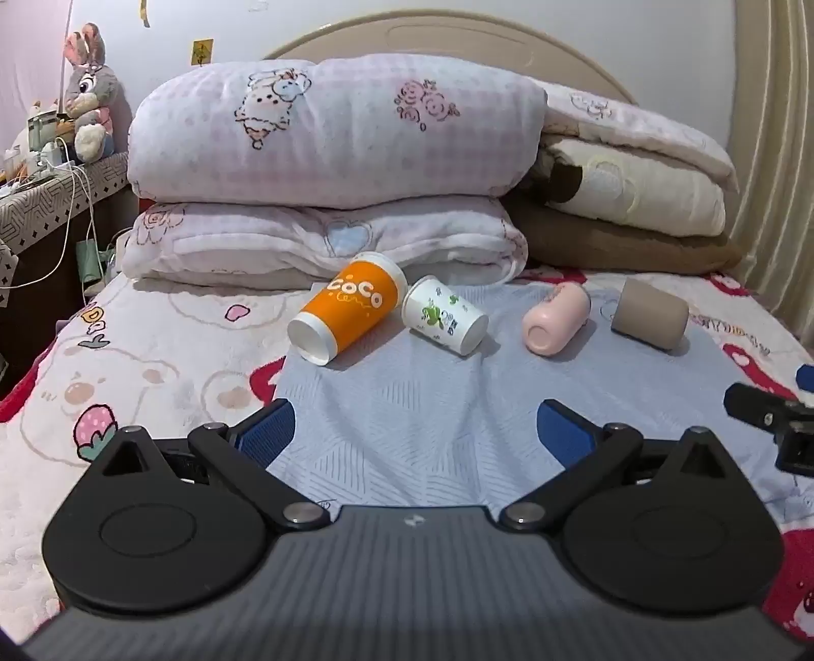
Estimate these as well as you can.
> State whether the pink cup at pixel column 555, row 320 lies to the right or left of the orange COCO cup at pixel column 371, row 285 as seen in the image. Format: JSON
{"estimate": "right"}
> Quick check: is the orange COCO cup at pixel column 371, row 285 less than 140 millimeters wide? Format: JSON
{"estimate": true}
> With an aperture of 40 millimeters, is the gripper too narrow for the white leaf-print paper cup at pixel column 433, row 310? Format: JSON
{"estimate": true}
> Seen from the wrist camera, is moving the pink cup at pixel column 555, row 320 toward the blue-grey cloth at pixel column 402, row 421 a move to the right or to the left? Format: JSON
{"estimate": "left"}
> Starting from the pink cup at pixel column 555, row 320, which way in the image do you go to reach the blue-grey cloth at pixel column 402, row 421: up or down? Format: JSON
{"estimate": "down"}
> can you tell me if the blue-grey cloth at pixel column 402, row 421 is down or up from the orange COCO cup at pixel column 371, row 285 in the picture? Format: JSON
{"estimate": "down"}
